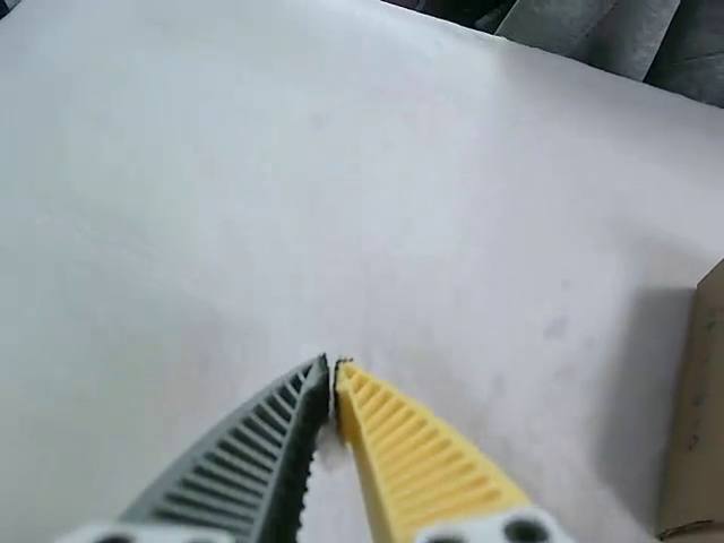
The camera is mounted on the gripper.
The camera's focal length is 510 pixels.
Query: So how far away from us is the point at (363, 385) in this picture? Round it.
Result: 12 cm or so.
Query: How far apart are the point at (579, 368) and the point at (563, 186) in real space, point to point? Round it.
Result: approx 12 cm
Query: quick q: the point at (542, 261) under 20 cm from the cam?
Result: nope
